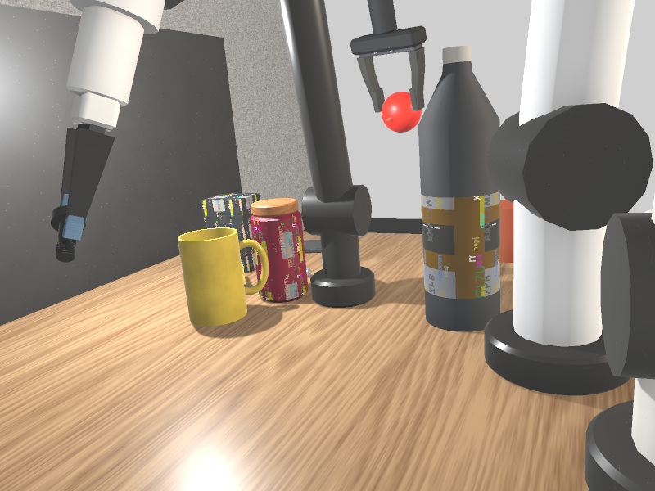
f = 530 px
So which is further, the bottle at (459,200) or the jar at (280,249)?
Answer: jar
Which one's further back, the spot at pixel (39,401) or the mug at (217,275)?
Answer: mug at (217,275)
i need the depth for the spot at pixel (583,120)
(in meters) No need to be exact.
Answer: 0.41
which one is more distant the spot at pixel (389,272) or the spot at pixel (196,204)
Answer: spot at pixel (196,204)
